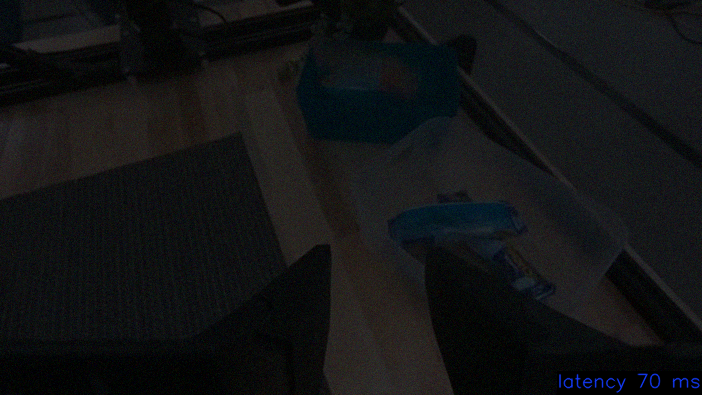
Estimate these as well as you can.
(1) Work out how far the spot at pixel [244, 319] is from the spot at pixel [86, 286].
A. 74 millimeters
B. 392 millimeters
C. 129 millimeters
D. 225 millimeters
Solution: B
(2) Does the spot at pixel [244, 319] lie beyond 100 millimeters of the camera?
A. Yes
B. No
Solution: B
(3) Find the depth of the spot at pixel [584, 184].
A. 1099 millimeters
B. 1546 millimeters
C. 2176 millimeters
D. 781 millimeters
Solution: B
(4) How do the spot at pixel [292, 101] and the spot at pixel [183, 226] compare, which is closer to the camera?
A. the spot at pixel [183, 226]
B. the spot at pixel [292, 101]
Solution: A
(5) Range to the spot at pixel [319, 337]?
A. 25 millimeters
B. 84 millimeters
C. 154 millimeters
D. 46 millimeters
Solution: B
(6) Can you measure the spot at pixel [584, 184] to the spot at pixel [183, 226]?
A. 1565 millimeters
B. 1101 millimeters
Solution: A
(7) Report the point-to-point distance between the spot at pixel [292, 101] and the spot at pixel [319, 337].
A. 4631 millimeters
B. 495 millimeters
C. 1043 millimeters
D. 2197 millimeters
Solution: B
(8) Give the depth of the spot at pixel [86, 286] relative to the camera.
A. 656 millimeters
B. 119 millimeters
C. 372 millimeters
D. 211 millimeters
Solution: C
